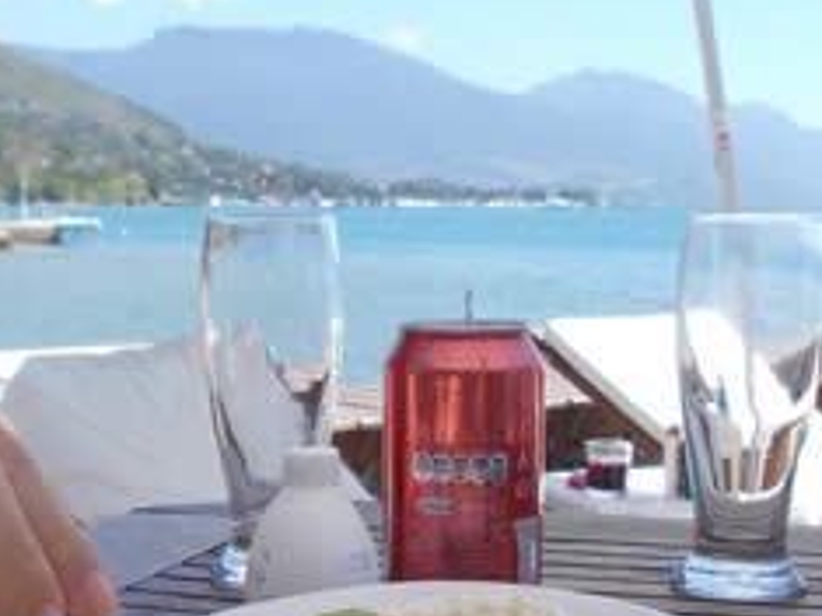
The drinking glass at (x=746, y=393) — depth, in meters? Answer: The drinking glass at (x=746, y=393) sits about 0.993 m away.
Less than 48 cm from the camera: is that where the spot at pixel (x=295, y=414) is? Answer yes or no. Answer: No
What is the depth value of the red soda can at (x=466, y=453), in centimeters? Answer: It's roughly 91.4 cm from the lens.
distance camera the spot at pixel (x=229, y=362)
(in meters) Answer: It's about 1.030 m away.
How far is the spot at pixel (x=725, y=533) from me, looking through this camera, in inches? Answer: 40.4 in, roughly.
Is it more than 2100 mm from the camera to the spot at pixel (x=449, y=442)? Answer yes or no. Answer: No
